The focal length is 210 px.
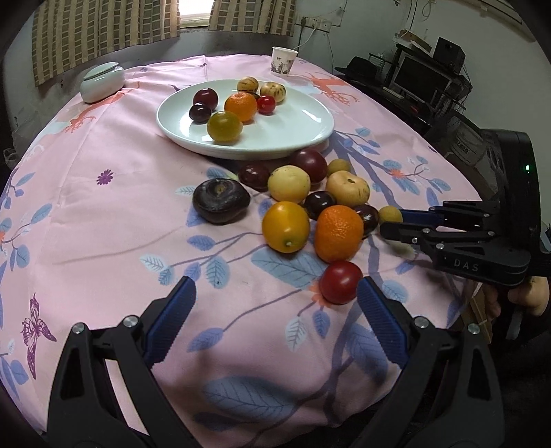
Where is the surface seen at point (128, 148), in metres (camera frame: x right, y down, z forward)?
(-0.198, -0.095, 0.223)

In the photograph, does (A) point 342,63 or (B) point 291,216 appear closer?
(B) point 291,216

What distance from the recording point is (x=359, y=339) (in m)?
0.116

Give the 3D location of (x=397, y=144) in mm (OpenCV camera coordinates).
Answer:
(230, -140, 334)

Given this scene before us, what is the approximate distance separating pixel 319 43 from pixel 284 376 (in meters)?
1.554

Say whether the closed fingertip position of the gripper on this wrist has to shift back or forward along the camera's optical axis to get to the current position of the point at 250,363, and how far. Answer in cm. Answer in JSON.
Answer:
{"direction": "back", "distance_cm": 2.7}

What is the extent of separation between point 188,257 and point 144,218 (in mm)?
60

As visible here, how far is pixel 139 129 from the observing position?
0.249 metres

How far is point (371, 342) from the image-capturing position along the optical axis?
4.51 inches

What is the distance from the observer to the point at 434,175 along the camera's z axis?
29.0cm

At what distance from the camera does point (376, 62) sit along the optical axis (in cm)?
108.9

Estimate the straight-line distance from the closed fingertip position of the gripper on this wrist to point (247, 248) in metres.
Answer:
0.042

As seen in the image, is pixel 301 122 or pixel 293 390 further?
pixel 301 122

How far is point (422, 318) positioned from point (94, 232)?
0.815 ft

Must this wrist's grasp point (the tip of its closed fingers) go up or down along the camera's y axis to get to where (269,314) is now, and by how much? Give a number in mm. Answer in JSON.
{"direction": "down", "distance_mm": 29}

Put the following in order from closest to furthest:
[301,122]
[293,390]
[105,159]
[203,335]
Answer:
[293,390] < [203,335] < [105,159] < [301,122]

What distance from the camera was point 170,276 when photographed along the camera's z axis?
14.1 centimetres

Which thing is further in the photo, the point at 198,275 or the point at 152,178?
the point at 152,178

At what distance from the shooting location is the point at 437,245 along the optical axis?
12.2 cm

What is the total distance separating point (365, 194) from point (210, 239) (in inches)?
5.81

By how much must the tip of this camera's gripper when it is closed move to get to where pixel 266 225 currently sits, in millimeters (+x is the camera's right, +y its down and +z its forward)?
(-7, -30, 22)

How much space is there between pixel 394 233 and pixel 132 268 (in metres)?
0.226

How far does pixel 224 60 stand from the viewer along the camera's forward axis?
0.548m

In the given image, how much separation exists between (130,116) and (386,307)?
1.394 ft

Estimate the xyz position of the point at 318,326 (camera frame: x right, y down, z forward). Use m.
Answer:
(0.028, 0.071, 0.124)

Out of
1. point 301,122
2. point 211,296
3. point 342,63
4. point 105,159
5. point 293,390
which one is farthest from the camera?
point 342,63

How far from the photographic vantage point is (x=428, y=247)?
0.132m
